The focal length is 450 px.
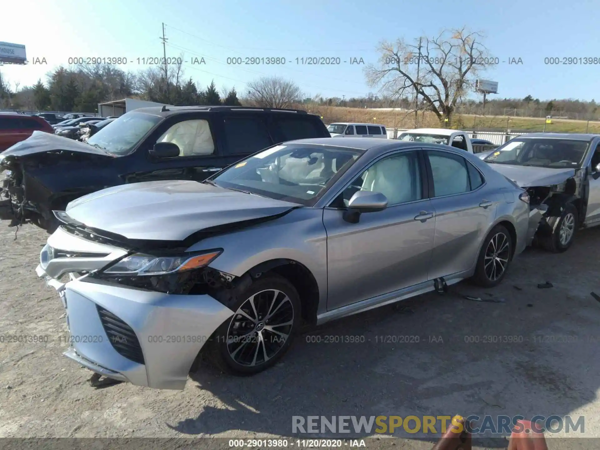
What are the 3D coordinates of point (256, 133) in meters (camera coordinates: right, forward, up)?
(-0.65, 6.69, 1.35)

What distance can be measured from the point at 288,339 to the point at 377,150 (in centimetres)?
188

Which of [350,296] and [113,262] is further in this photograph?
[350,296]

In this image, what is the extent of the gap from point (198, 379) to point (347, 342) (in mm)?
1355

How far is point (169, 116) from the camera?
6090mm

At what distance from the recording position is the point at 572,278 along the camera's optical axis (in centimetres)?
589

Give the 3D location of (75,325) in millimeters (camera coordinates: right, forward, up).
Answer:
(-1453, 2918, -652)

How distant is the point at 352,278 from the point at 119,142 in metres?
3.98

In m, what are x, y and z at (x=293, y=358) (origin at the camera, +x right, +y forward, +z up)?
(-0.06, 3.70, -1.09)

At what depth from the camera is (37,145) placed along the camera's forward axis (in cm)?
511

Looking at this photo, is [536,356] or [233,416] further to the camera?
[536,356]

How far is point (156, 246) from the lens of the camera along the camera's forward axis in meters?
2.86

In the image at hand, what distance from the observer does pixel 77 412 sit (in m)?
2.93

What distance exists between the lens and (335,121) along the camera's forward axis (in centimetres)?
4922

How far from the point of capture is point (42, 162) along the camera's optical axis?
502cm

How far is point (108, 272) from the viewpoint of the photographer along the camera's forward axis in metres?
2.85

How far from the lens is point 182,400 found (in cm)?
311

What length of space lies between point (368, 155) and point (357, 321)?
1614mm

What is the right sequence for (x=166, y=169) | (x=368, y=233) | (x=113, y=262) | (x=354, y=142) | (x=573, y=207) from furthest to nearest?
(x=573, y=207), (x=166, y=169), (x=354, y=142), (x=368, y=233), (x=113, y=262)

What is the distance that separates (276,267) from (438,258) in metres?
1.99

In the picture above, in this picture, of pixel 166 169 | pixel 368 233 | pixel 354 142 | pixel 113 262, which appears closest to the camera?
pixel 113 262

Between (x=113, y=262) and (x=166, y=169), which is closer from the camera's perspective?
(x=113, y=262)

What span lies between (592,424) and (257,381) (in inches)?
89.4
